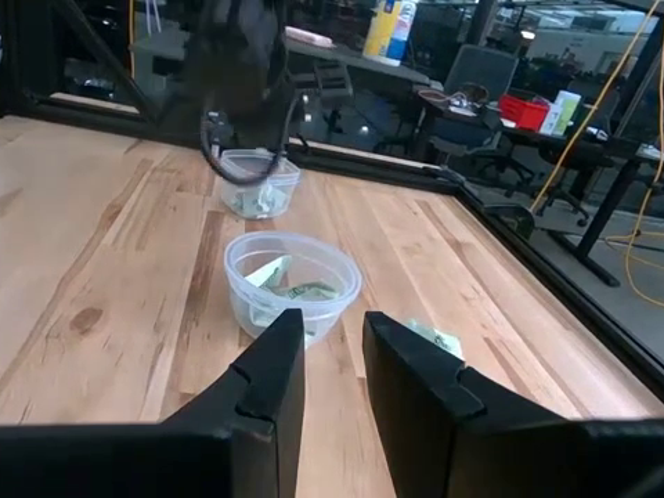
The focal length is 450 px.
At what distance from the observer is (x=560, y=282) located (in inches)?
22.03

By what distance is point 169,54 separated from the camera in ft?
3.876

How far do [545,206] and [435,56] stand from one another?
57.41 inches

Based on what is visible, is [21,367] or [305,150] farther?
[305,150]

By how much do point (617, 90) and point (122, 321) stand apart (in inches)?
147.85

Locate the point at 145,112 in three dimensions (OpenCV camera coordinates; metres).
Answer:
(-0.301, -0.220, 0.700)

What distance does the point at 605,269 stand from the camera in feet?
9.716

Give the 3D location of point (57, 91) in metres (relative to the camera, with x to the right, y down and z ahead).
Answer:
(-0.473, -0.271, 0.732)

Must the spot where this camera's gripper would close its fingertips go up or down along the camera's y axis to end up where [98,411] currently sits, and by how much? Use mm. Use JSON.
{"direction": "down", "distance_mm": 75}

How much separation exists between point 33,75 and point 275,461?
822mm

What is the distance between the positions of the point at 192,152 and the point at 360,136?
298.2 centimetres

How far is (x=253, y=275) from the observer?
0.350 m

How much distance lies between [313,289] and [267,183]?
7.19 inches

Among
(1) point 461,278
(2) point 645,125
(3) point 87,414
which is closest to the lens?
(3) point 87,414

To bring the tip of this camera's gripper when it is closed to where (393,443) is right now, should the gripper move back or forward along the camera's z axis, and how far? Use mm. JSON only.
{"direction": "back", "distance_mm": 24}

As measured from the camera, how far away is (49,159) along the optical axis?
1.749 ft

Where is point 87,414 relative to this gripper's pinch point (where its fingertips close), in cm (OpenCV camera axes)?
(-14.1, 7.6, 13.5)

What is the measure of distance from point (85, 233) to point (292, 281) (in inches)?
8.23

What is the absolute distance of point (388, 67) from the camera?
4.114 ft

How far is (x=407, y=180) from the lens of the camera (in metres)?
0.795

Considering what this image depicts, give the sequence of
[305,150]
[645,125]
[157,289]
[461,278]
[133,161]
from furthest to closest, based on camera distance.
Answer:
[645,125], [305,150], [133,161], [461,278], [157,289]

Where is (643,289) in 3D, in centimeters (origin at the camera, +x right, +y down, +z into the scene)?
(187.1, 24.7, 286.2)

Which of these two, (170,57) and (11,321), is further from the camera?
(170,57)

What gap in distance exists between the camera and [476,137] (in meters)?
2.622

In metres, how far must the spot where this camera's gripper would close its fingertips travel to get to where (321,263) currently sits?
0.265

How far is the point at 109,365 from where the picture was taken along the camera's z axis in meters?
0.280

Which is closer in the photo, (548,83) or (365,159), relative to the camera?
(365,159)
